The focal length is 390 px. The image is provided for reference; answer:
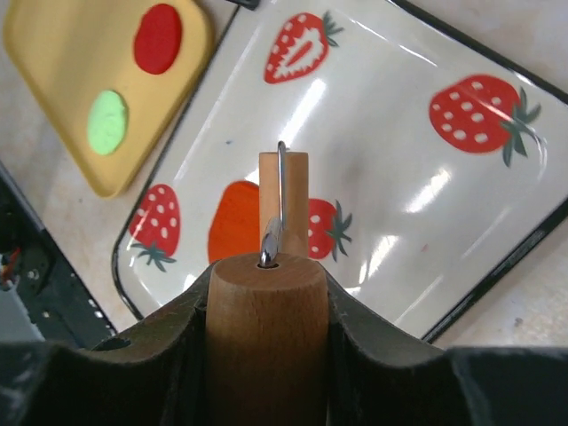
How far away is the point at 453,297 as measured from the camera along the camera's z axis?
0.248 metres

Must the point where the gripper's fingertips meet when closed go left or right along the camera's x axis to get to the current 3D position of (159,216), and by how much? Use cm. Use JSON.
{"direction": "left", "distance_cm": 11.7}

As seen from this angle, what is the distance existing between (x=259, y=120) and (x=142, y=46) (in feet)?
0.516

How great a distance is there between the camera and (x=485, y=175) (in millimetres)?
234

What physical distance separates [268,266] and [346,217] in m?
0.187

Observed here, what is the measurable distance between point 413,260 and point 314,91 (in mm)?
140

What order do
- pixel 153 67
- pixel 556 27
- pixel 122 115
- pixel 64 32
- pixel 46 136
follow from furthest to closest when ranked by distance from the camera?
pixel 46 136 → pixel 64 32 → pixel 122 115 → pixel 153 67 → pixel 556 27

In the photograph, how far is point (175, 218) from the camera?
366mm

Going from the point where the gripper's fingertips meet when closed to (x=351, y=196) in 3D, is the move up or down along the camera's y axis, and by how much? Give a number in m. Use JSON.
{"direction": "up", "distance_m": 0.033}

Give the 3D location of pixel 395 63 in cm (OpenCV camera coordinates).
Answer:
(7.4, -9.9, 25.5)

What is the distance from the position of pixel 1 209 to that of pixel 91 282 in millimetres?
186

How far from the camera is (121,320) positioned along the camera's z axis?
0.425m

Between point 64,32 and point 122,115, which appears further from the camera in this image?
point 64,32

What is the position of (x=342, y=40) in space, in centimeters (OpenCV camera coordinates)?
(4.1, -12.2, 27.2)

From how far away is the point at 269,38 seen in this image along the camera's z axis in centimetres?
30.1

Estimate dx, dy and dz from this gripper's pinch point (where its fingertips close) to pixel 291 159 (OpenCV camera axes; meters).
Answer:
(0.010, -0.051, 0.065)

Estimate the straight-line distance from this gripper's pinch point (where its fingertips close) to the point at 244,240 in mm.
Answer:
179

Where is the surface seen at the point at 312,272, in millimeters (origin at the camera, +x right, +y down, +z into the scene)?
(7, 15, 95)

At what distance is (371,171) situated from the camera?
269 millimetres

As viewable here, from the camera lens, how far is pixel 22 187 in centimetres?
51.5

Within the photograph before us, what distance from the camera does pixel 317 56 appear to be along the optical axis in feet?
0.927

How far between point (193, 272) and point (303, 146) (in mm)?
159

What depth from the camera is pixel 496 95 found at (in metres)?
0.228

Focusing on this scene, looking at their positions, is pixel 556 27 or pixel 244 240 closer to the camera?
pixel 556 27

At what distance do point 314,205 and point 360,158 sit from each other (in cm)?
4.9

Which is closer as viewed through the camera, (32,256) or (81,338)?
(81,338)

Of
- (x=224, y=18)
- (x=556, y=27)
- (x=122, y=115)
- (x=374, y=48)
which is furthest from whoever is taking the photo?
(x=122, y=115)
